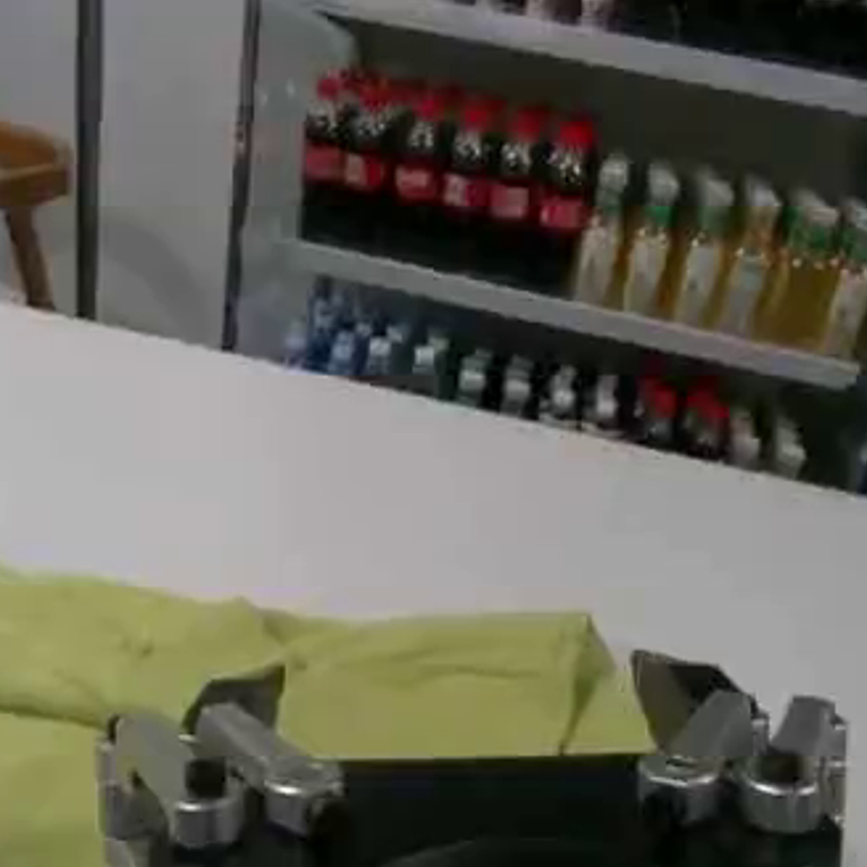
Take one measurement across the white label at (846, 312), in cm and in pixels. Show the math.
Physical span ≈ 11.9 cm
Endpoints: (833, 355), (860, 272)
Span in the image = √((860 − 833)² + (355 − 272)²) = 87 px
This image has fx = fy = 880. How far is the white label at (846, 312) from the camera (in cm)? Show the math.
Depth = focal length × physical span ÷ span in the image = 880 × 11.9 ÷ 87 = 120.4 cm
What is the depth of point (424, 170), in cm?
128.0
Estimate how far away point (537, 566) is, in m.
0.445
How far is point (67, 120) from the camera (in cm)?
193.0
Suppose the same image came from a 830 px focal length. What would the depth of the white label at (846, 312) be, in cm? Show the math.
Depth = focal length × physical span ÷ span in the image = 830 × 11.9 ÷ 87 = 113.5 cm
